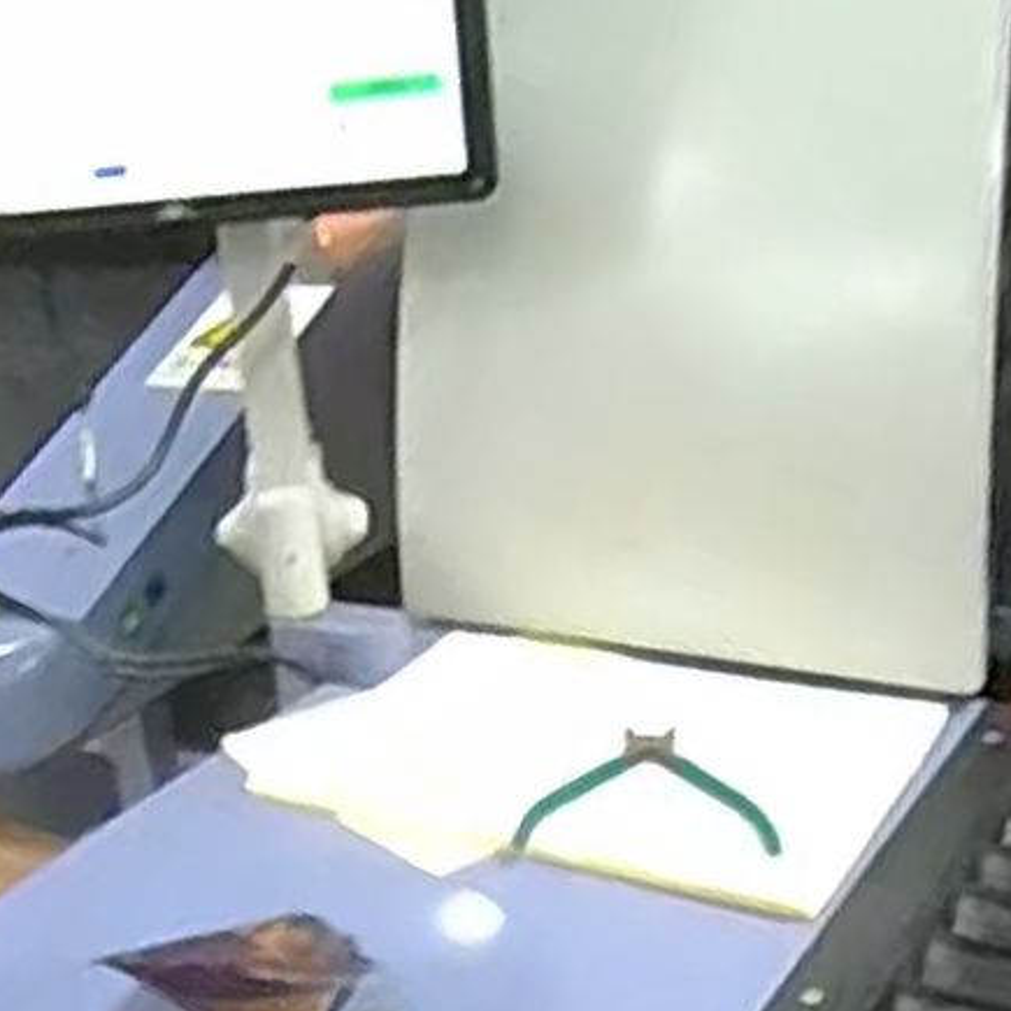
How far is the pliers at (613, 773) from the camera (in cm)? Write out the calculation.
Edges: (512, 835), (781, 840)
Physical size parallel to the image plane: about 13.9 cm
Size in pixels = sqrt((781 - 512)^2 + (840 - 835)^2) = 269 px
Focal length: about 1670 px
Depth = focal length * physical size / size in pixels = 1670 * 13.9 / 269 = 86.3 cm
